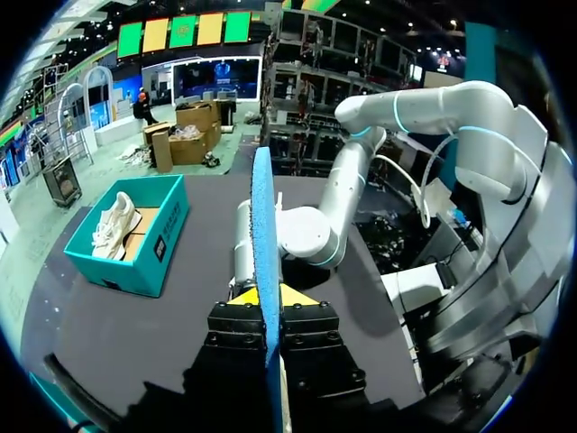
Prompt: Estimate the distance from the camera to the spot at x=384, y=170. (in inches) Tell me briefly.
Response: 101.6 inches or so.

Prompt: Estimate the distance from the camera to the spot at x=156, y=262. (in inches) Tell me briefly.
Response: 15.0 inches or so.

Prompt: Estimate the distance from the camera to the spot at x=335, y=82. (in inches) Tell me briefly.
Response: 68.2 inches or so.

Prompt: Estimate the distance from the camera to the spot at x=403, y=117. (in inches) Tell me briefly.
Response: 11.8 inches or so.

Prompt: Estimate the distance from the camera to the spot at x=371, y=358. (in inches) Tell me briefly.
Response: 12.1 inches or so.

